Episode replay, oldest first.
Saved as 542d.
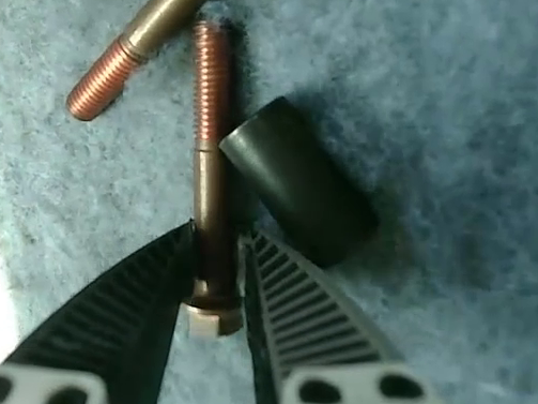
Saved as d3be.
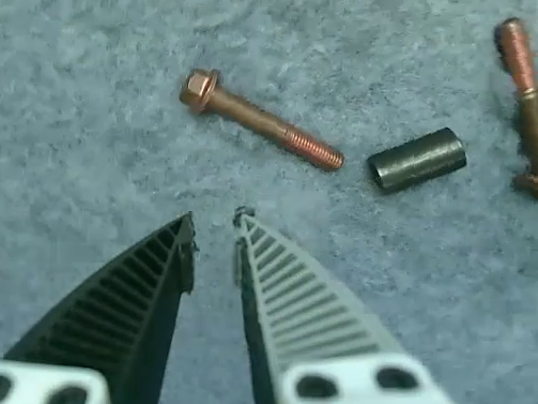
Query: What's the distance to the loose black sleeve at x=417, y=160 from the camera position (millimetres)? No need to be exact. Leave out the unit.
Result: 199
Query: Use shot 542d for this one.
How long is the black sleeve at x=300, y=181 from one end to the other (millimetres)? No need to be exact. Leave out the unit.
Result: 35
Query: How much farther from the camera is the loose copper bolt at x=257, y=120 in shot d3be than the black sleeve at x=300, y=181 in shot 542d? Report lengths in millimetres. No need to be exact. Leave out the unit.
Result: 100
